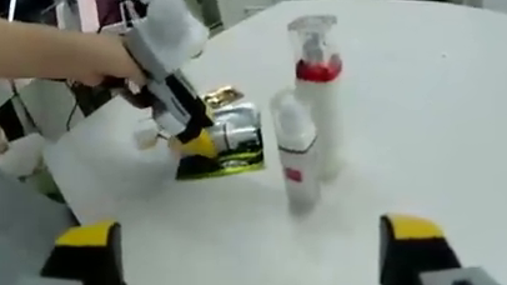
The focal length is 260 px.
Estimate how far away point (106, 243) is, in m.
0.080
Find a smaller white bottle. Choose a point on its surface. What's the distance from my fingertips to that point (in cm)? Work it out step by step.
Where the fingertips would meet: at (271, 213), depth ~ 12.8 cm
Smaller white bottle: at (295, 129), depth ~ 19.9 cm
Forward = object depth - fingertip depth = 19.9 - 12.8 = 7.1 cm
Right of the fingertips ~ 2.4 cm
Down from the fingertips ~ -3.8 cm
Straight-line distance = sqrt(forward**2 + right**2 + down**2) = sqrt(7.1**2 + 2.4**2 + (-3.8)**2) = 8.4 cm
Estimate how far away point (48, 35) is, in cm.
19.4
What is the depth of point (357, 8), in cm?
84.8
